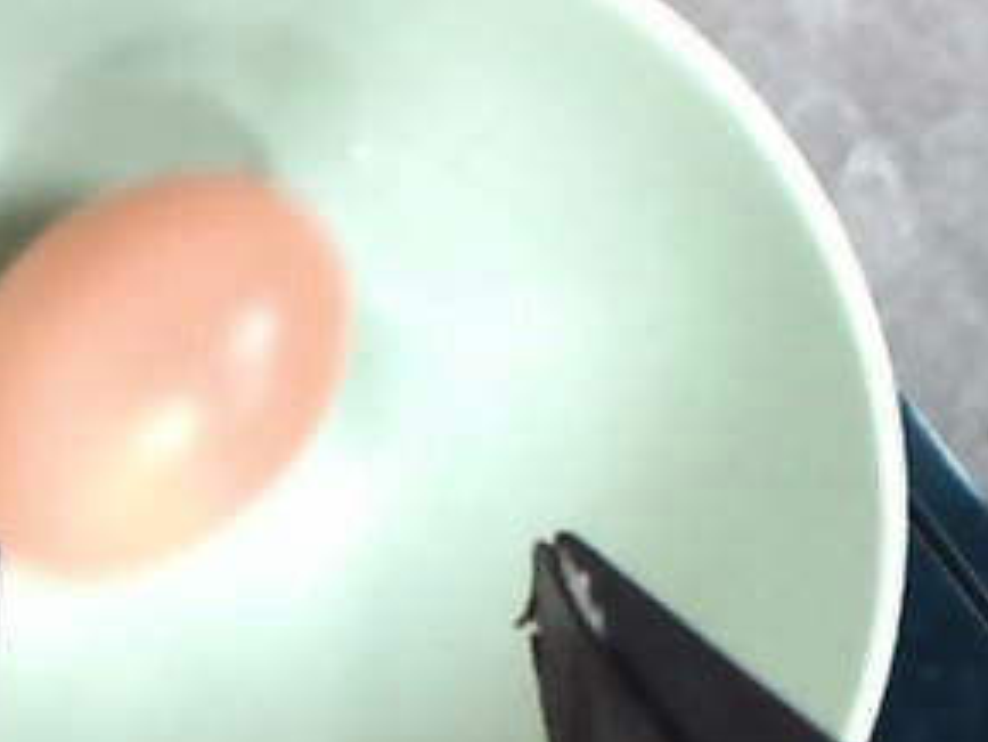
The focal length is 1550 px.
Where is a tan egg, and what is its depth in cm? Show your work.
Position in the image: (148, 367)
Endpoints: (23, 253), (258, 487)
Span in pixels = sqrt((258 - 23)^2 + (487 - 253)^2) = 332 px
Actual span: about 4.3 cm
Depth = focal length * actual span / span in pixels = 1550 * 4.3 / 332 = 20.1 cm
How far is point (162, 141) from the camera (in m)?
0.20
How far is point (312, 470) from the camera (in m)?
0.22
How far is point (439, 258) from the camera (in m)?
0.22
